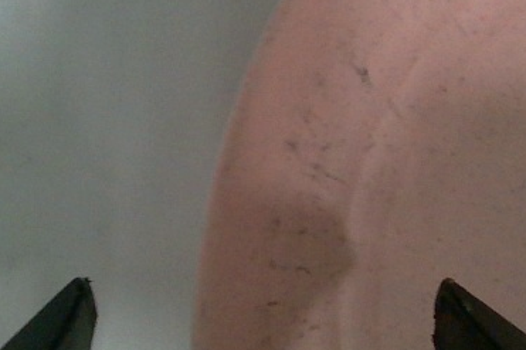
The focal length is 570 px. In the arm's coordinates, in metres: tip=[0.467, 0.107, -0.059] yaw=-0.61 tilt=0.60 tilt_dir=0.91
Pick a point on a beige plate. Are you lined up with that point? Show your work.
Beige plate: at (445, 114)
Going straight down, the gripper lands at: (245, 278)
Error right in the picture ≈ 0.041 m
Error up in the picture ≈ 0.034 m
Picture right, in the arm's axes = (cos(yaw), sin(yaw)) = (cos(-0.61), sin(-0.61)) = (0.820, -0.573)
Picture up, in the arm's axes = (-sin(yaw), cos(yaw)) = (0.573, 0.820)
Move = error right × picture right + error up × picture up = 0.041 × (0.820, -0.573) + 0.034 × (0.573, 0.820) = (0.053, 0.004) m
New position = tip + move = (0.467, 0.107) + (0.053, 0.004) = (0.520, 0.111) m
Length of the move = √(0.053² + 0.004²) = 0.053 m
Lined up (within 0.02 m)? 0.053 ≥ 0.02, so no
